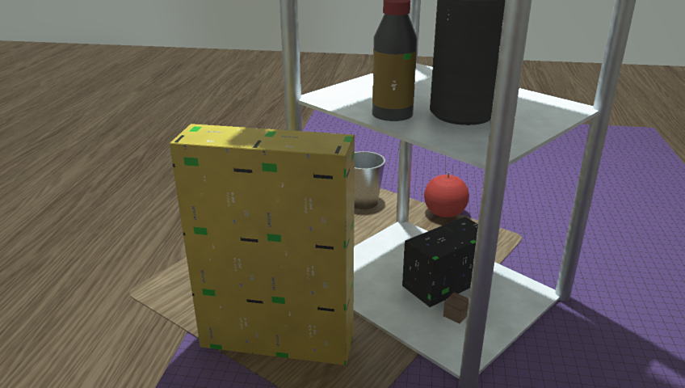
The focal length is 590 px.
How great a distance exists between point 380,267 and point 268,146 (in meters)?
0.363

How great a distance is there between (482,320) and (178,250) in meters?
2.066

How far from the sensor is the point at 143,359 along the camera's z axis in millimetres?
1961

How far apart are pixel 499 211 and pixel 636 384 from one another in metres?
0.316

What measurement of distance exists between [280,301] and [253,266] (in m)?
0.056

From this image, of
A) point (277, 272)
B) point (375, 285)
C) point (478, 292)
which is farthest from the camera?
point (375, 285)

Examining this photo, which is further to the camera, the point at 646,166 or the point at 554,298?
the point at 646,166

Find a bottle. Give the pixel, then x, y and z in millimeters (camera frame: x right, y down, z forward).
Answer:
(394, 63), at (58, -145, 660)

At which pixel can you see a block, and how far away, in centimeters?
(455, 307), 79.6 centimeters

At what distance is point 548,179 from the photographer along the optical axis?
120.4cm

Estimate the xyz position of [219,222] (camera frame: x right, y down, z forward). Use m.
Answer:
(-0.140, 0.033, 0.673)

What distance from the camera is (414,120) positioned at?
0.696m

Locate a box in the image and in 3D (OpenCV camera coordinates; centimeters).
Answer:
[269, 238], at (-8.3, 5.1, 67.2)

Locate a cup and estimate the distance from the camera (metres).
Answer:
(367, 179), 1.053 metres

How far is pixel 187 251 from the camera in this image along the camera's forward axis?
0.701m

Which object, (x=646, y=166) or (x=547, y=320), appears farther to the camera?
(x=646, y=166)

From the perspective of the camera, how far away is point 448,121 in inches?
26.93

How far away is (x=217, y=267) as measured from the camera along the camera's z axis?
70.4 cm

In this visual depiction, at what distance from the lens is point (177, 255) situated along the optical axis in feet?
8.215

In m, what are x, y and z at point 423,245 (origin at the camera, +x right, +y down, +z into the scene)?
(0.113, 0.072, 0.827)

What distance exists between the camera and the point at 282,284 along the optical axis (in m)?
0.699
